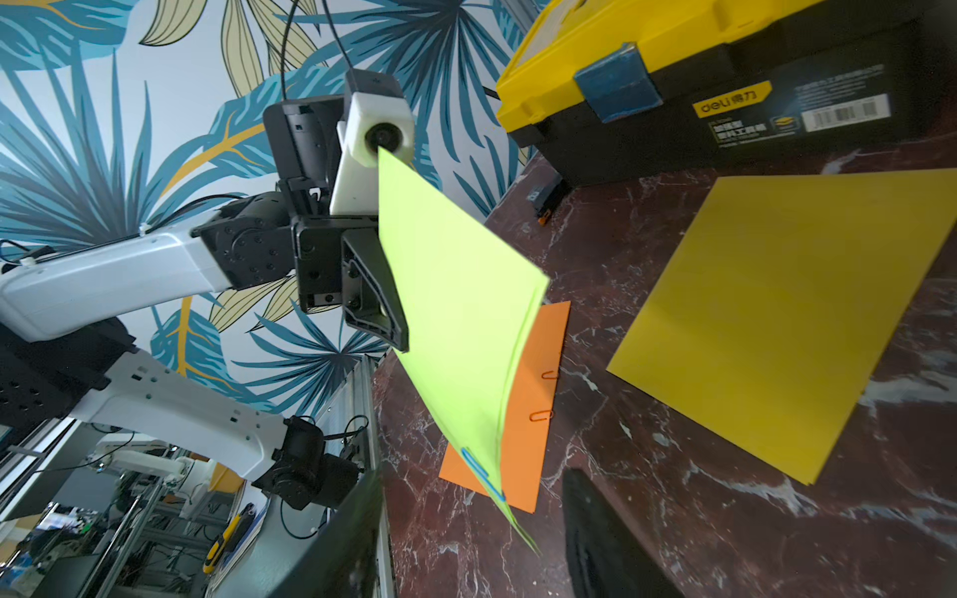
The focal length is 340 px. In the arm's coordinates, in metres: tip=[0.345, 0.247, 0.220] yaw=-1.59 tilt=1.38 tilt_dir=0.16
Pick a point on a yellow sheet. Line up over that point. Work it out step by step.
Yellow sheet: at (776, 320)
Spot straight below the gripper: below the image
Gap right in the image ≈ 0.113 m
Gap up in the image ≈ 0.133 m
Image right, in the arm's axes = (cos(yaw), sin(yaw)) = (cos(-1.59), sin(-1.59)) = (-0.019, -1.000)
Image up, in the arm's axes = (-sin(yaw), cos(yaw)) = (1.000, -0.019)
Move = gap right · image right + gap up · image up = 0.113 · (-0.019, -1.000) + 0.133 · (1.000, -0.019) = (0.131, -0.116) m
Target = tip + move = (0.345, 0.247) + (0.131, -0.116) = (0.476, 0.131) m
Distance to move = √(0.131² + (-0.116)²) = 0.175 m
Lined up before the move (within 0.02 m)? 0.175 ≥ 0.02, so no
